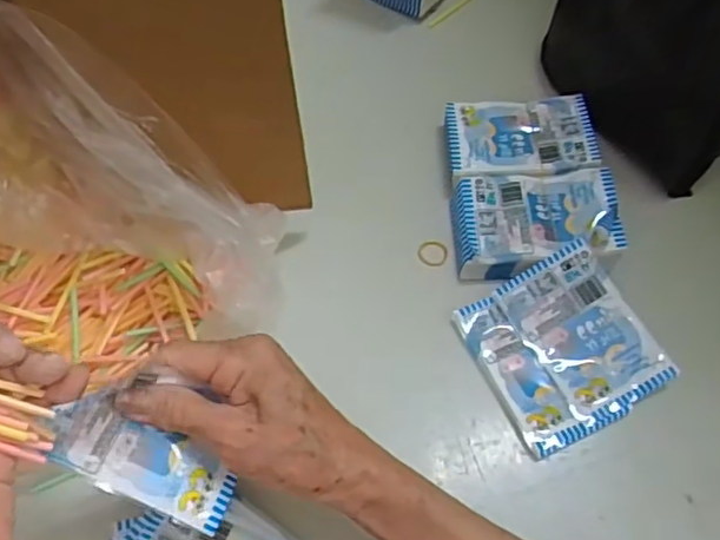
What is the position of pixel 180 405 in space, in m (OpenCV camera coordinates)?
(-0.083, 0.062, 0.310)

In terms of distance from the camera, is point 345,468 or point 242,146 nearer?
point 345,468

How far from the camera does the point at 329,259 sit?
46.8cm

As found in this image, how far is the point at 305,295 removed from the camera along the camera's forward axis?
1.478 feet

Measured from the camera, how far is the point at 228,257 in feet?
1.270

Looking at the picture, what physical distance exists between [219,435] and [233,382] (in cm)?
2.4

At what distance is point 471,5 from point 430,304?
1.010 feet

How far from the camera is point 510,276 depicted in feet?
1.494

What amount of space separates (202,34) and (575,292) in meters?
0.281

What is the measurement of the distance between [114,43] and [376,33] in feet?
0.996

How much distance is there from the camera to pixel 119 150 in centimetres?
34.2

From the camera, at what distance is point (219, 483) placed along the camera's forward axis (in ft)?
1.066

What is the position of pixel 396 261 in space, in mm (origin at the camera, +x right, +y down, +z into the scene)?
(26, -6, 472)

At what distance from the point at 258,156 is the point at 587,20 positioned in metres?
0.272

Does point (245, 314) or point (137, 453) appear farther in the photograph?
point (245, 314)

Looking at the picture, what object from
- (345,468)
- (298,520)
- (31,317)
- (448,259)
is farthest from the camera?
(448,259)

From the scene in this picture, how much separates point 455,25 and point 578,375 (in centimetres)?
33.0

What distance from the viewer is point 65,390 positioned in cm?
29.9

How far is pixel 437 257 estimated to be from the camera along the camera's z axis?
47.5cm

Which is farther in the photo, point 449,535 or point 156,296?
point 156,296

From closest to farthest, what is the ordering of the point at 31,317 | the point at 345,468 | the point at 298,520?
the point at 345,468, the point at 298,520, the point at 31,317

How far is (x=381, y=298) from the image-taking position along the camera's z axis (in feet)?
1.491

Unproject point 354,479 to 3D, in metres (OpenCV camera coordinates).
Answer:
(-0.003, 0.096, 0.309)
